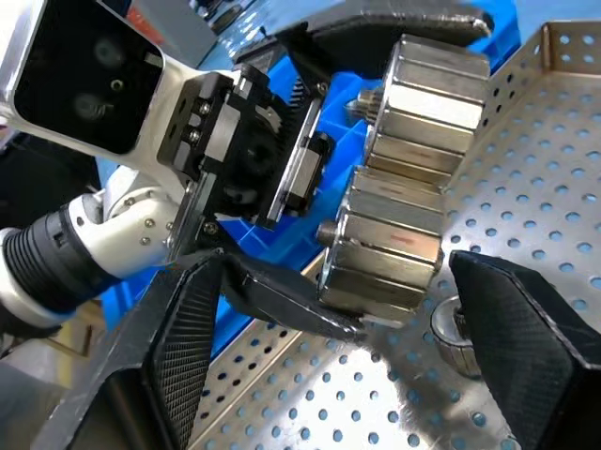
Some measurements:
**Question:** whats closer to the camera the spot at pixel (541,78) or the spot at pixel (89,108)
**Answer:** the spot at pixel (89,108)

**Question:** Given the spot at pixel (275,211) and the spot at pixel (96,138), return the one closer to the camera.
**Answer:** the spot at pixel (96,138)

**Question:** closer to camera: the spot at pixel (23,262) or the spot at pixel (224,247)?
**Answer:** the spot at pixel (224,247)

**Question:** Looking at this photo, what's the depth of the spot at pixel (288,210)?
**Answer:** 15.0 cm

